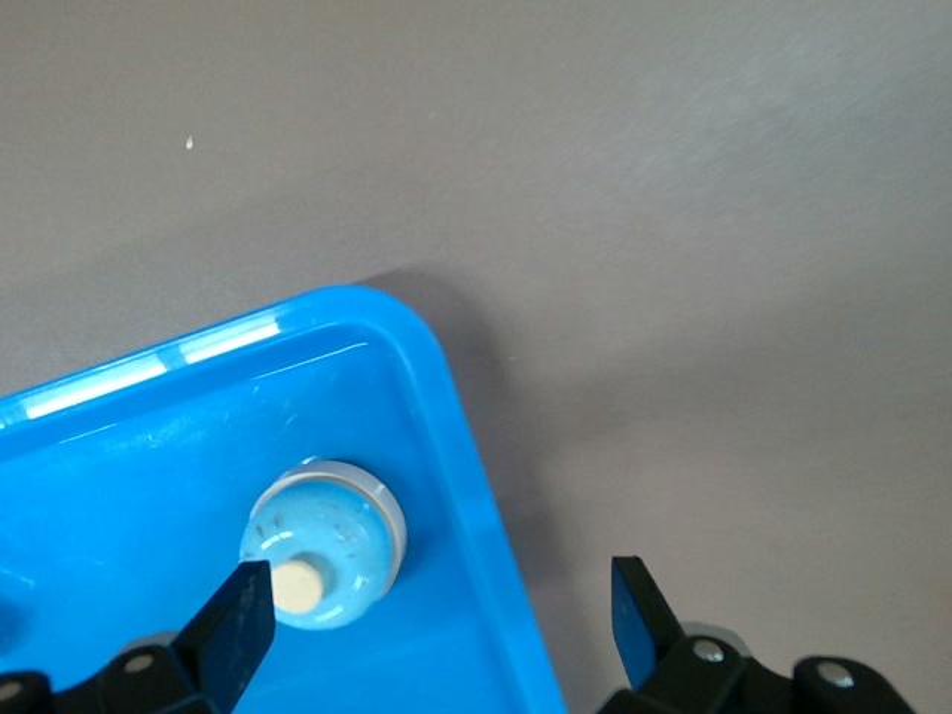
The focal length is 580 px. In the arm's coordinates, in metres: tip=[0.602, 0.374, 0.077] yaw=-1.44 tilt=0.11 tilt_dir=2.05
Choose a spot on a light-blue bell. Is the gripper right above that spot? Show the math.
Light-blue bell: at (325, 543)
Spot straight below the gripper: (461, 504)
Error right in the picture ~ -0.049 m
Error up in the picture ~ -0.014 m
Picture right, in the arm's axes = (cos(yaw), sin(yaw)) = (cos(-1.44), sin(-1.44)) = (0.130, -0.991)
Picture up, in the arm's axes = (-sin(yaw), cos(yaw)) = (0.991, 0.130)
Move = error right * picture right + error up * picture up = -0.049 * (0.130, -0.991) + (-0.014) * (0.991, 0.130) = (-0.020, 0.047) m
New position = tip + move = (0.602, 0.374) + (-0.020, 0.047) = (0.582, 0.421) m
Length of the move = sqrt((-0.020)**2 + 0.047**2) = 0.051 m
Lined up (within 0.02 m)? 0.051 >= 0.02, so no
